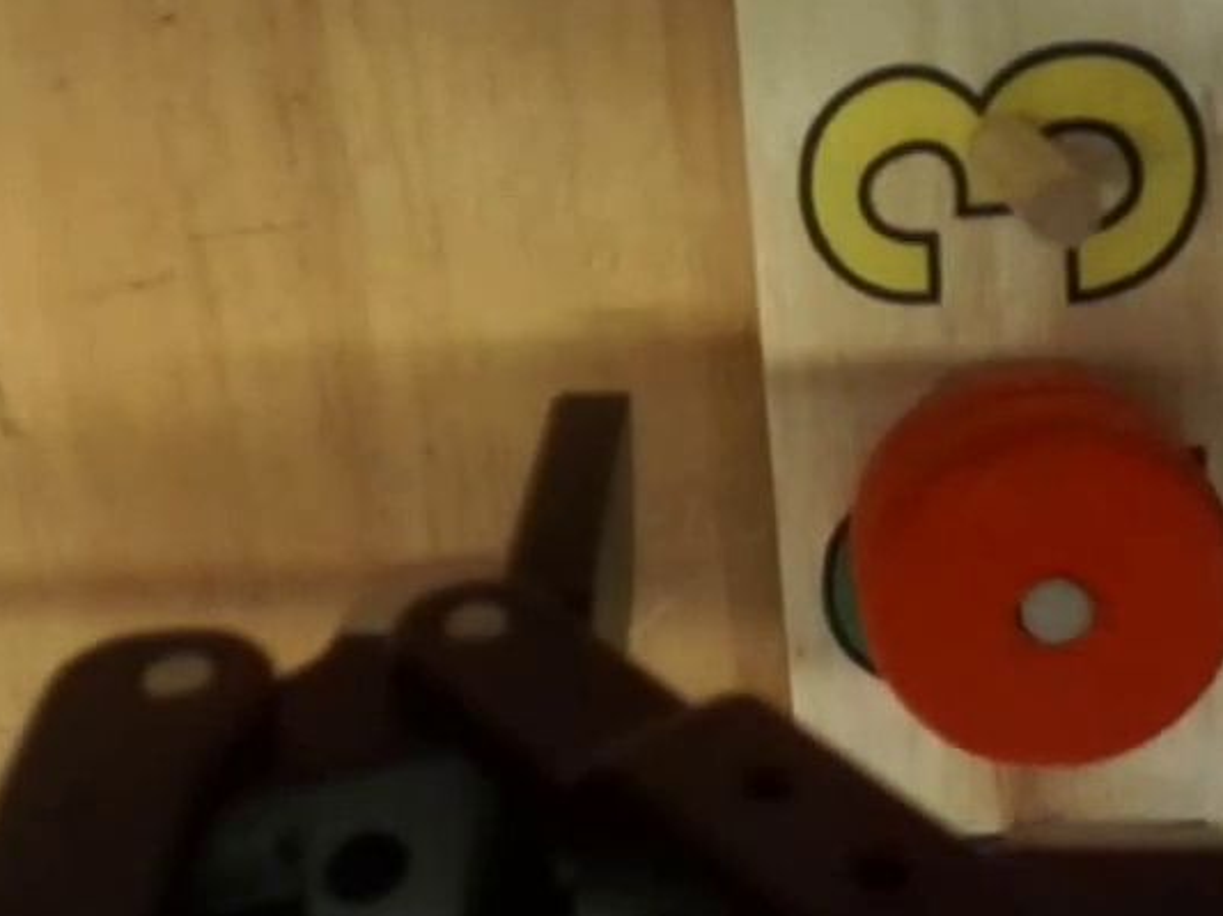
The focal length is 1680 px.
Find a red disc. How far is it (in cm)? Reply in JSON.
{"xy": [1038, 487], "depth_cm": 16.6}
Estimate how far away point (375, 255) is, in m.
0.186
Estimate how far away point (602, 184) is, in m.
0.184
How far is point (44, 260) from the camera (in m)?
0.186
